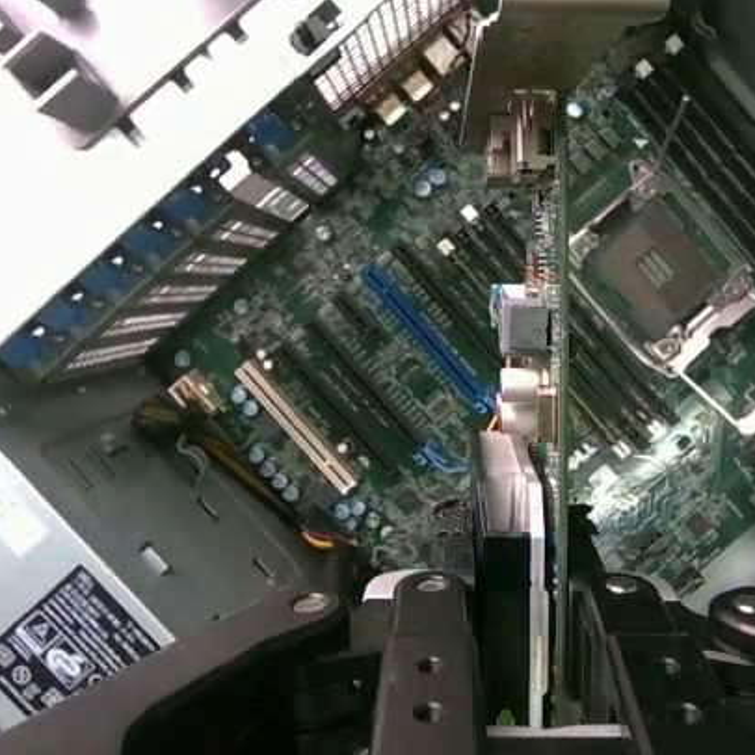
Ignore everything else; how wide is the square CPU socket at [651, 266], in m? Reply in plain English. The real-world width of the square CPU socket at [651, 266] is close to 0.058 meters.
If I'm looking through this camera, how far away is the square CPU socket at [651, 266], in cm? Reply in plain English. The z-distance from the camera to the square CPU socket at [651, 266] is 39.1 centimeters.
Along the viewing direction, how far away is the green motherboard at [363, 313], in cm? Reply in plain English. Along the camera's viewing axis, the green motherboard at [363, 313] is 38.9 centimeters out.
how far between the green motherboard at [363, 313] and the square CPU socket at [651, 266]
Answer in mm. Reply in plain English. The square CPU socket at [651, 266] lies at a distance from the green motherboard at [363, 313] of about 155 millimeters.
